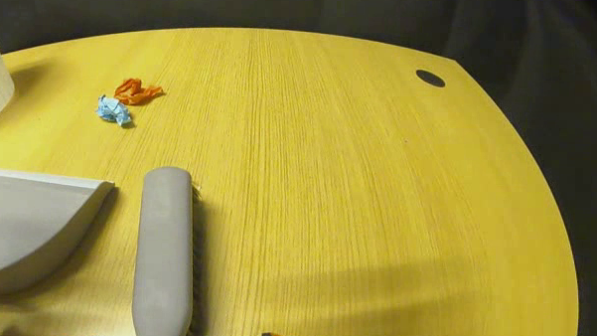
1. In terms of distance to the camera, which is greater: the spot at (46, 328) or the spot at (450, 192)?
spot at (450, 192)
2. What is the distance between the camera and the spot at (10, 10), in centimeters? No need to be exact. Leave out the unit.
44
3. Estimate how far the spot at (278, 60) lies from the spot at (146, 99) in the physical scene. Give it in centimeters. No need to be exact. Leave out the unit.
23
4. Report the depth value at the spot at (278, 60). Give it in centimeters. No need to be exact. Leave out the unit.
49
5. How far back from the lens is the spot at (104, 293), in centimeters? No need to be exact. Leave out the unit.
19
